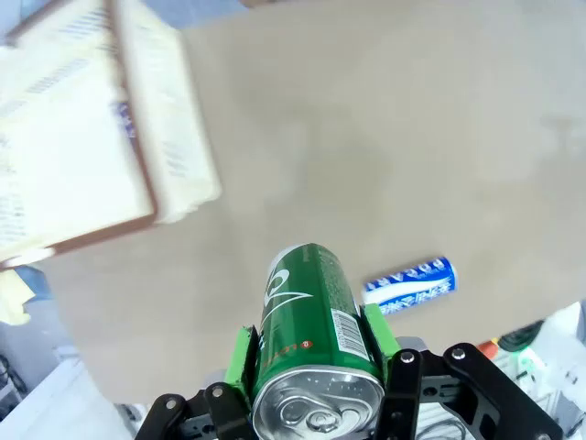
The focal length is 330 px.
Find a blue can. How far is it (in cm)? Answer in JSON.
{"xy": [408, 281], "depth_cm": 44.4}
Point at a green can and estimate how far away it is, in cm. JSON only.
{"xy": [306, 320], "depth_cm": 11.9}
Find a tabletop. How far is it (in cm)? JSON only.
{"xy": [366, 138], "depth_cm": 42.9}
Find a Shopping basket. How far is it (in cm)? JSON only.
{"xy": [81, 138], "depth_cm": 42.5}
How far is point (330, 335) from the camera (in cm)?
11.0
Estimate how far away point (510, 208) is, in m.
0.450
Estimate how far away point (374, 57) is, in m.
0.397
